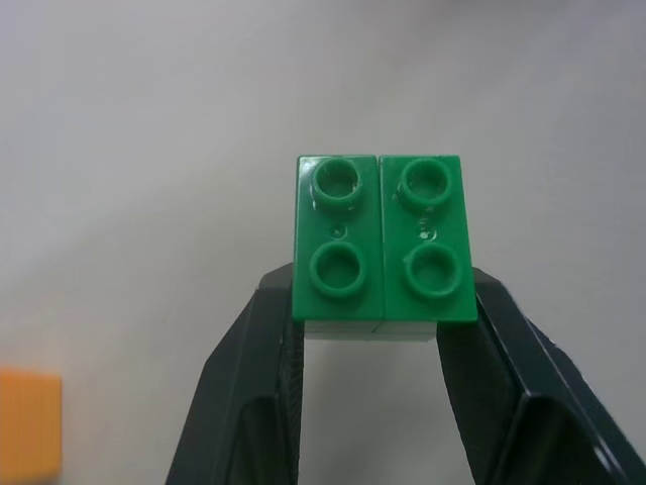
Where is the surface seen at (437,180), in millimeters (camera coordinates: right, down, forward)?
(23, -13, 81)

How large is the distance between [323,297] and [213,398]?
2.5 cm

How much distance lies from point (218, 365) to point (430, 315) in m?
0.037

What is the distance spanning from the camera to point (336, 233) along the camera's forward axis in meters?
0.077

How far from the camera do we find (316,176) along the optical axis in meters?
0.078

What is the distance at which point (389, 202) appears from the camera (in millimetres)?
79

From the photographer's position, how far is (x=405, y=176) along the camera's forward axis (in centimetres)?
7.8

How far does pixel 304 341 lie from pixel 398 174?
0.040 m

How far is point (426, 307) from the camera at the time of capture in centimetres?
7.1

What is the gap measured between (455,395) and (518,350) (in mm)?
24

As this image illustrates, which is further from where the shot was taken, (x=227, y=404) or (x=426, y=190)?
(x=426, y=190)

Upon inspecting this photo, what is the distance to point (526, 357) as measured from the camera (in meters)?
0.063

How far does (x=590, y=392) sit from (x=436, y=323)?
0.99 inches

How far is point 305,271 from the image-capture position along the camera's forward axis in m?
0.075

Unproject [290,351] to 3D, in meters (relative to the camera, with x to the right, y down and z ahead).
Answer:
(-0.006, 0.019, 0.070)

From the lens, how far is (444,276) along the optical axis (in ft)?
0.237

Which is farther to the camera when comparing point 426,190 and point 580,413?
point 426,190

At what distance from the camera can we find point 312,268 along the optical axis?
72mm

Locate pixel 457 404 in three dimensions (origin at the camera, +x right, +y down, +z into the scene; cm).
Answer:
(2.8, 3.3, 8.2)
